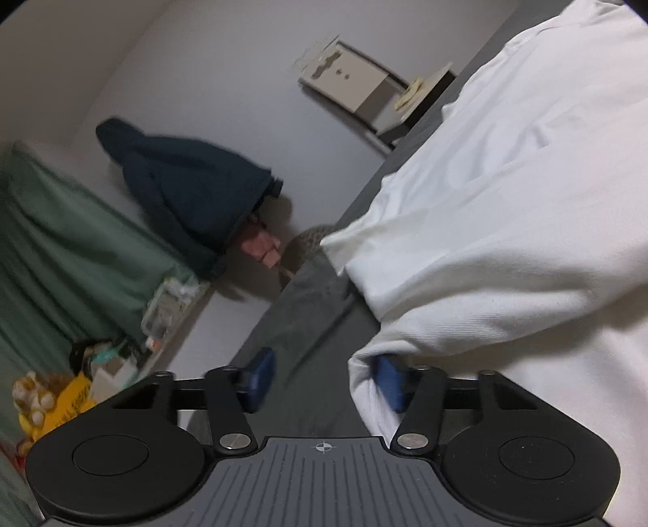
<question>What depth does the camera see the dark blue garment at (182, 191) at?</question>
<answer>The dark blue garment at (182, 191) sits about 107.1cm away.</answer>
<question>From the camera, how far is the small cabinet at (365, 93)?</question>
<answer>Around 133.3cm.</answer>
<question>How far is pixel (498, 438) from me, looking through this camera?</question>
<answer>Approximately 6.1cm.</answer>
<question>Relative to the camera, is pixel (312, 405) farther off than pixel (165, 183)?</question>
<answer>no</answer>
